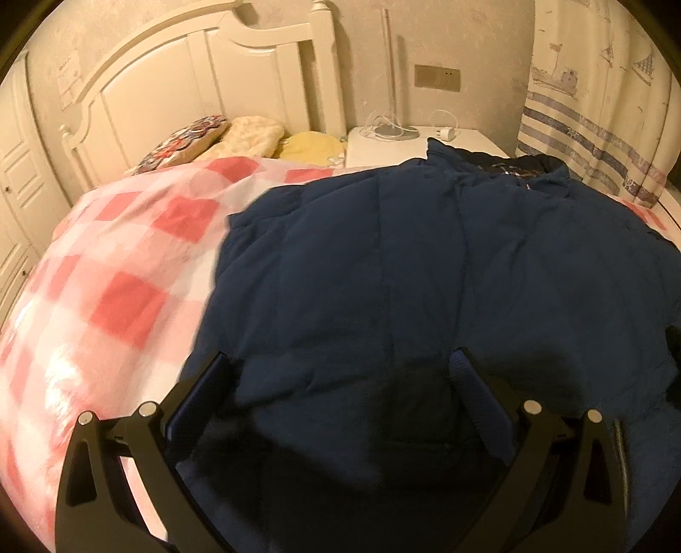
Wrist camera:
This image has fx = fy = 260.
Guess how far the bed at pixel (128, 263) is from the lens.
16.2 cm
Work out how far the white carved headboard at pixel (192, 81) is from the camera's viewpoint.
60.3 cm
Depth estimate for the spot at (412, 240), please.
11.7 cm
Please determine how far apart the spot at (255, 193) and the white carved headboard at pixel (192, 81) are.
80.8 cm
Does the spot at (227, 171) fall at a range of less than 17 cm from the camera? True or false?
false
